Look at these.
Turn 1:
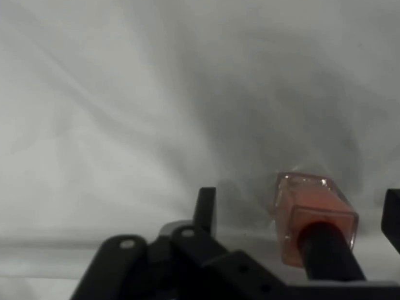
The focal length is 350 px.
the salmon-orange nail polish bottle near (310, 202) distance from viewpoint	140 mm
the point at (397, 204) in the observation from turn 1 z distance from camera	141 mm
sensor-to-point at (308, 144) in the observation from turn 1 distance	168 mm
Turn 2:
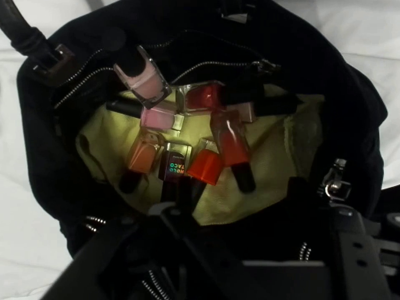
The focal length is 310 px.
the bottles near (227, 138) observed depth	295 mm
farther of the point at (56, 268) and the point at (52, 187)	the point at (52, 187)
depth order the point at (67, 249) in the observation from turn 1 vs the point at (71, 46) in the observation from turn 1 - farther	the point at (67, 249) in the observation from turn 1
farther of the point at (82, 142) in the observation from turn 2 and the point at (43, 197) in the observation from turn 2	the point at (82, 142) in the observation from turn 2
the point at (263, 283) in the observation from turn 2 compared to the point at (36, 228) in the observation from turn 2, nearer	the point at (263, 283) in the observation from turn 2
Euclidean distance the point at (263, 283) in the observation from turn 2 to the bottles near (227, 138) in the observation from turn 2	212 mm
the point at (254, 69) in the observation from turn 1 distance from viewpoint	163 mm
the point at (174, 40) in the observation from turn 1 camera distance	165 mm
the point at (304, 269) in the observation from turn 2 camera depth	95 mm
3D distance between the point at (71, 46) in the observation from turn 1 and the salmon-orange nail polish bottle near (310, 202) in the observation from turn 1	129 mm
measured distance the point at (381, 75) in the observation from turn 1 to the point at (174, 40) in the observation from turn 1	96 mm
